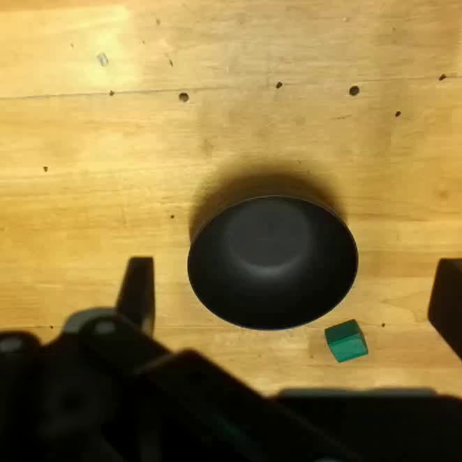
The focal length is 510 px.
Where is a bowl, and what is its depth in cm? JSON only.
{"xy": [273, 265], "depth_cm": 61.8}
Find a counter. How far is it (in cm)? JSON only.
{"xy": [68, 223], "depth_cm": 59.7}
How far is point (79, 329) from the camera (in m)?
0.12
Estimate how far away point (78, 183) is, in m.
0.57
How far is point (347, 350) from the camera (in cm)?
68.9
